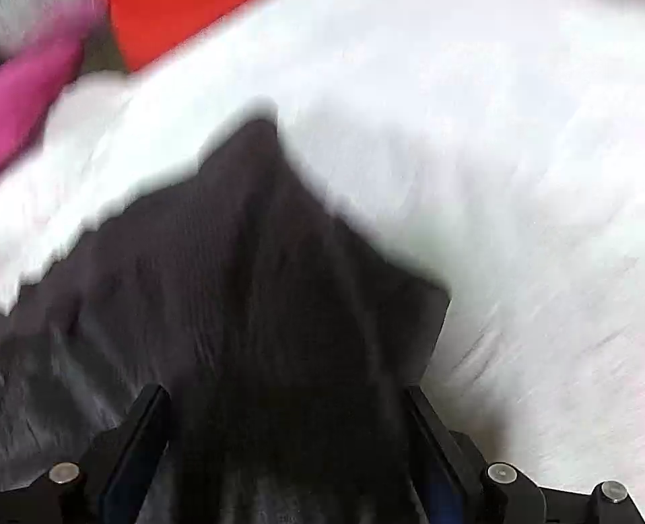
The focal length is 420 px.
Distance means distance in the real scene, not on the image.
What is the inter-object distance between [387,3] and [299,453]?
38.5cm

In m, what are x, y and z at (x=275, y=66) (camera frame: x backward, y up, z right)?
(-0.362, 0.187, -0.041)

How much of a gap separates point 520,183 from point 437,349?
9.4 cm

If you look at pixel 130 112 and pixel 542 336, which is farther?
pixel 130 112

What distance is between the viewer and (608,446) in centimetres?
11.7

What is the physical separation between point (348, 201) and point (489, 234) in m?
0.085

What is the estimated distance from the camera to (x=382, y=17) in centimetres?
32.8

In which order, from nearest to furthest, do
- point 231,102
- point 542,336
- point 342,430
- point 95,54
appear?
point 342,430, point 542,336, point 231,102, point 95,54

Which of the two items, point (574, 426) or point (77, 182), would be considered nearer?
point (574, 426)

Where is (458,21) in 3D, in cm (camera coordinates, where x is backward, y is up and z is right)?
(-27.6, 19.0, 11.3)

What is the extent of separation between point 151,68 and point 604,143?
661 millimetres

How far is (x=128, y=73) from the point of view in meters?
0.637

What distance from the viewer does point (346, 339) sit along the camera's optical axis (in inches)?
5.50

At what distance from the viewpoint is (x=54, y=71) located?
58.8 centimetres

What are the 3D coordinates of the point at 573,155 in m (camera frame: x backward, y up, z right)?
(-0.181, 0.055, 0.131)

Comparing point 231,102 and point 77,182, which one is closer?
point 231,102

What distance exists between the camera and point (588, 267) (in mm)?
154

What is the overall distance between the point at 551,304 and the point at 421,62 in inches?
7.78

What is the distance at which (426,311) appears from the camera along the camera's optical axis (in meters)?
0.150

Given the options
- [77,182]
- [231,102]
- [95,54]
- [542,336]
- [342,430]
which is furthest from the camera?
[95,54]

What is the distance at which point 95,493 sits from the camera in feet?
0.206

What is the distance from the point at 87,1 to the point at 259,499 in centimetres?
100.4

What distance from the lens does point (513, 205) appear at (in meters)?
0.187
